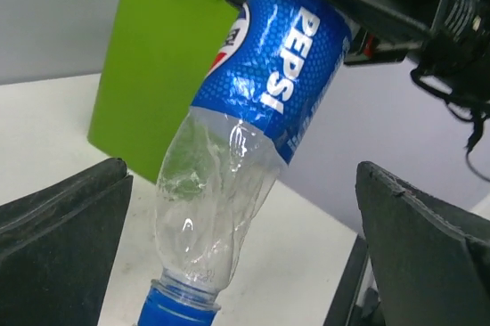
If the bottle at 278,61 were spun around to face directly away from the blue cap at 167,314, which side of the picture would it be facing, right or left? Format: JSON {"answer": "right"}
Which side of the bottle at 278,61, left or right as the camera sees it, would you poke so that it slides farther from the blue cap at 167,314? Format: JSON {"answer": "left"}
